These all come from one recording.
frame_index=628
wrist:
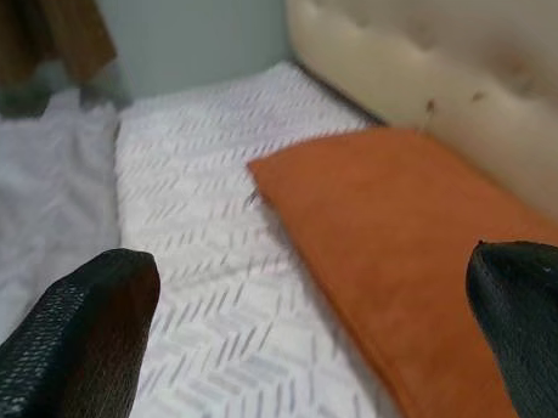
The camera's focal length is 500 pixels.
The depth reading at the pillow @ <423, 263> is 379 mm.
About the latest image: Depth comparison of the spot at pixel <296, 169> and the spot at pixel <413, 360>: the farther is the spot at pixel <296, 169>.
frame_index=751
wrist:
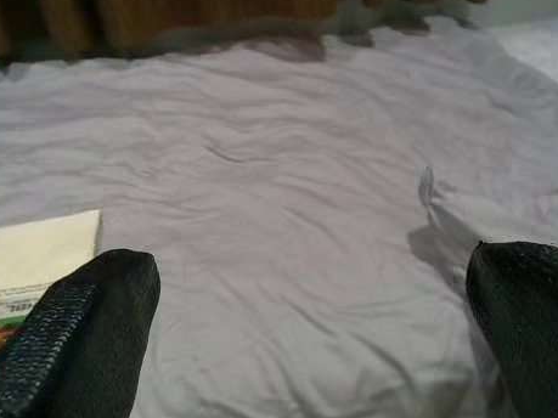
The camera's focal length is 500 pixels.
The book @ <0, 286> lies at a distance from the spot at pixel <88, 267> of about 555 mm.
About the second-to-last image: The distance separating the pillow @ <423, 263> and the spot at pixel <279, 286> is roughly 189 mm.
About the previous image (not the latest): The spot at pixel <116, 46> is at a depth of 965 mm.
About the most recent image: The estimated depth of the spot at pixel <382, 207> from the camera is 646 mm.
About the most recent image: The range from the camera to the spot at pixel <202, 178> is 732 mm.
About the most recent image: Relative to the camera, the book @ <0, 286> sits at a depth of 555 mm.
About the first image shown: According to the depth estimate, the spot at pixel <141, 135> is 877 mm from the camera.
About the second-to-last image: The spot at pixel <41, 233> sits 612 mm from the camera.
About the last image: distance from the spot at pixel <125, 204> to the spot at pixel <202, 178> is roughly 119 mm
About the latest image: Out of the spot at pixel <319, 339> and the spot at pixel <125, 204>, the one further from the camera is the spot at pixel <125, 204>.
